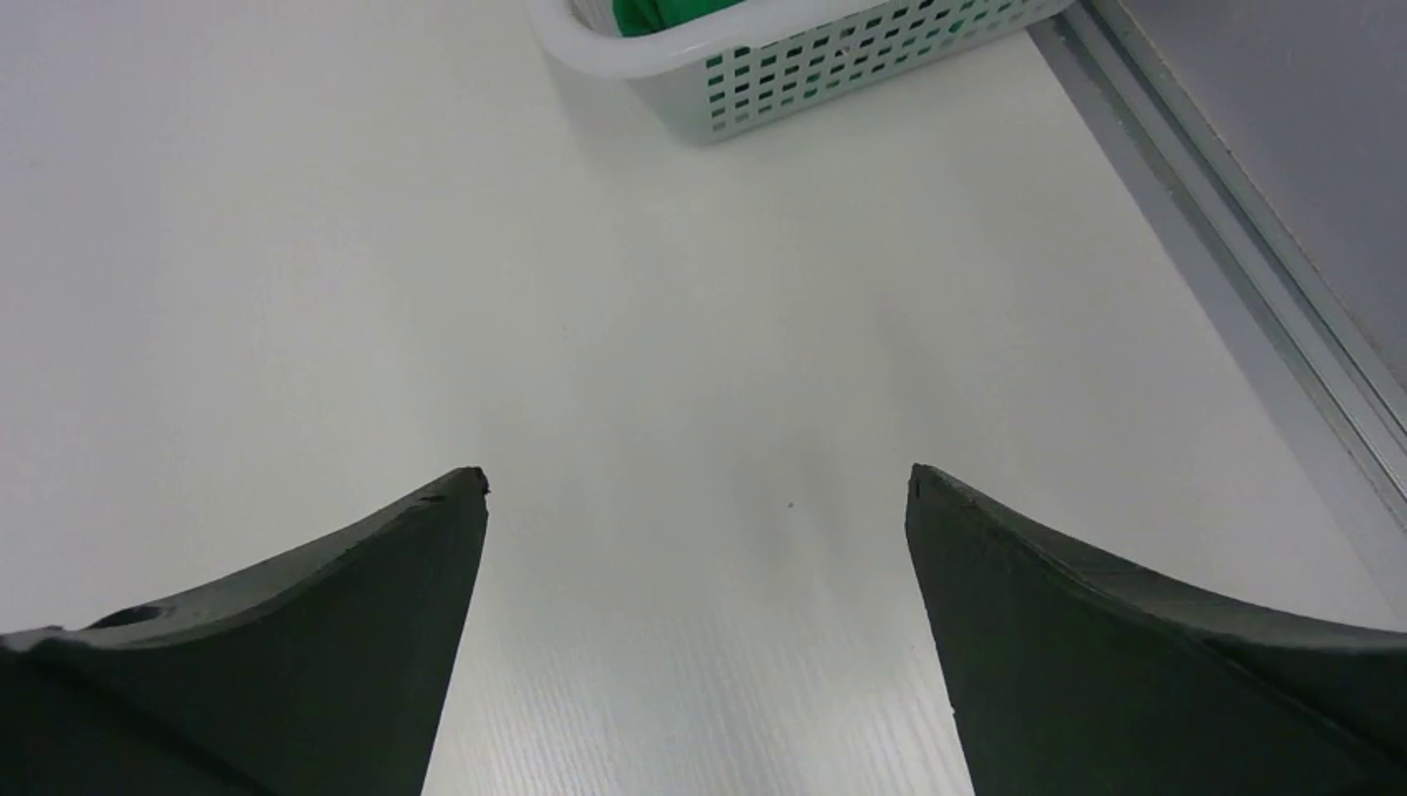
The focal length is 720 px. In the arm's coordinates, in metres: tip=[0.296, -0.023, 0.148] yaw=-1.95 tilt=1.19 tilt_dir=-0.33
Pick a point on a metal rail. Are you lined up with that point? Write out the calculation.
Metal rail: at (1263, 282)
Going straight down, the gripper lands at: (746, 549)
Error right in the picture ≈ 0.212 m
Error up in the picture ≈ 0.102 m
Picture right, in the arm's axes = (cos(yaw), sin(yaw)) = (cos(-1.95), sin(-1.95)) = (-0.370, -0.929)
Picture up, in the arm's axes = (-sin(yaw), cos(yaw)) = (0.929, -0.370)
Move = error right · picture right + error up · picture up = 0.212 · (-0.370, -0.929) + 0.102 · (0.929, -0.370) = (0.016, -0.235) m
Goal = tip + move = (0.296, -0.023) + (0.016, -0.235) = (0.312, -0.258) m
Distance to move = √(0.016² + (-0.235)²) = 0.236 m
Lined up (within 0.02 m)? 0.236 ≥ 0.02, so no
